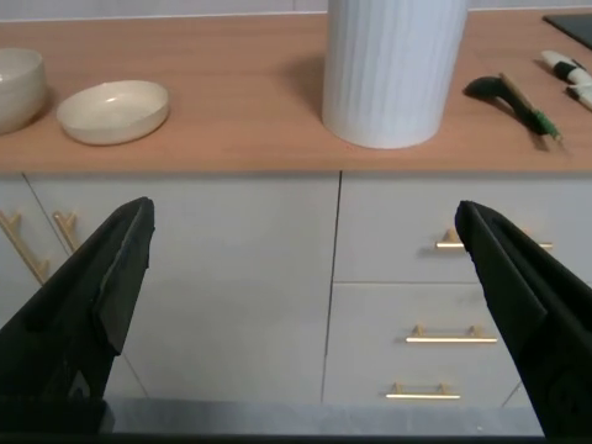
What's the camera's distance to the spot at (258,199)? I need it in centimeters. 50.8 cm.
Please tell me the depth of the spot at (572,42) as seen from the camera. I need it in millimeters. 677 mm.
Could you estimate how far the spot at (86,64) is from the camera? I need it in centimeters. 62.2 cm.
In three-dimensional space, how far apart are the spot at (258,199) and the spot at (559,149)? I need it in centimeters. 35.1 cm.
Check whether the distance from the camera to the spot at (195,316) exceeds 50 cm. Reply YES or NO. YES.
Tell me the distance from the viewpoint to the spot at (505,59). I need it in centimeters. 61.8 cm.
